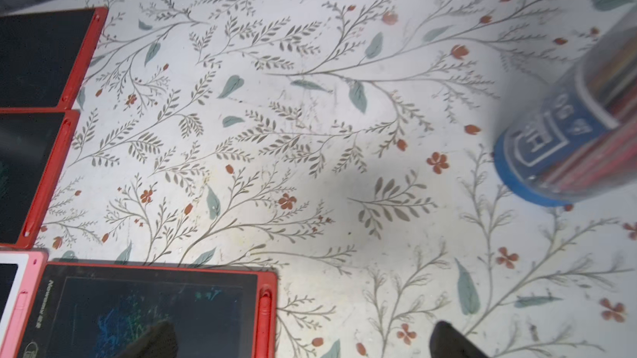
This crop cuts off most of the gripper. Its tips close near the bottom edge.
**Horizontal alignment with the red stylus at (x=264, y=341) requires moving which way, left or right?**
Left.

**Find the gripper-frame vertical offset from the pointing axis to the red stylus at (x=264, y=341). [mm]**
Down by 93 millimetres.

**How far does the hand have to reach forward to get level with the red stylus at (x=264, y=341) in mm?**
About 62 millimetres.

